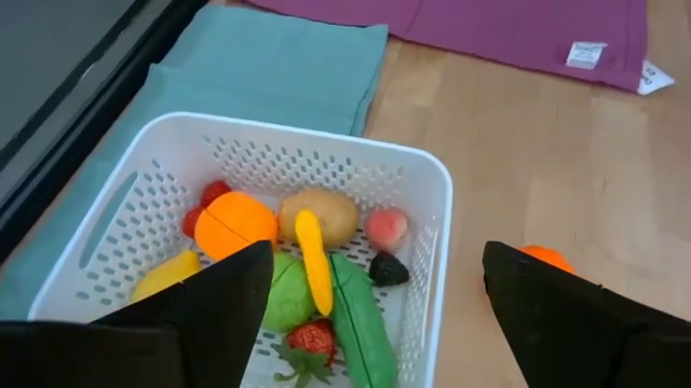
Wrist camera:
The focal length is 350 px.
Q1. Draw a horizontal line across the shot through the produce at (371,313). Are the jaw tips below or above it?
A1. above

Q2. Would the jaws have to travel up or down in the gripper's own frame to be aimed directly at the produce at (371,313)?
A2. down

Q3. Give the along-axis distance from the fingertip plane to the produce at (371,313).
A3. 8 cm

